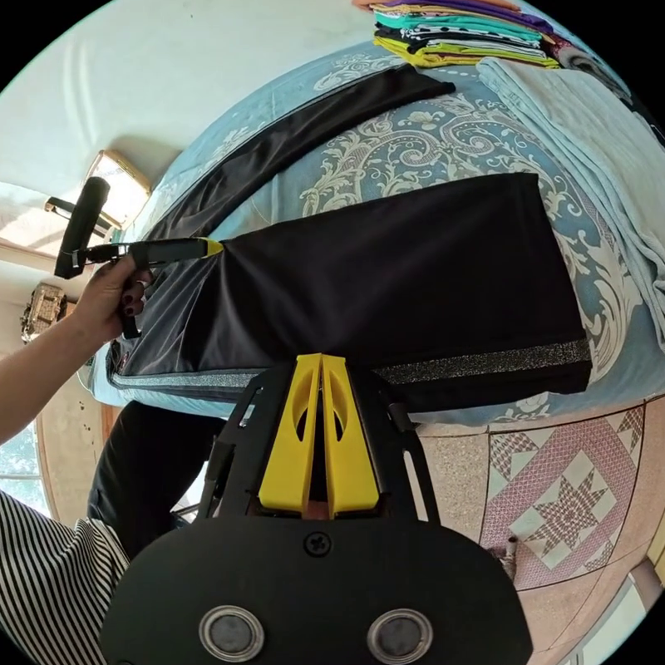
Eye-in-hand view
The surface at 308,189 nearer to the lens than the surface at 508,390? No.
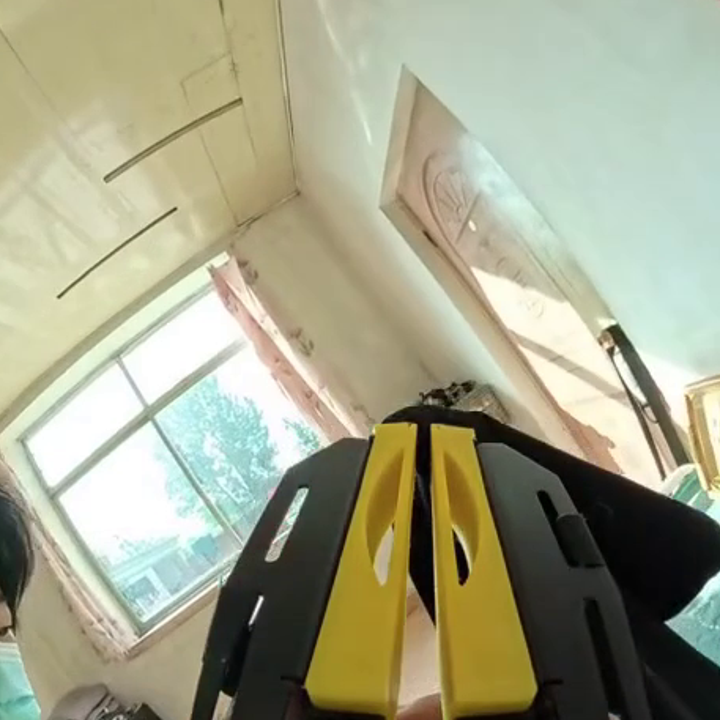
The surface at 276,353 nearer to the lens than the surface at 585,156? No.
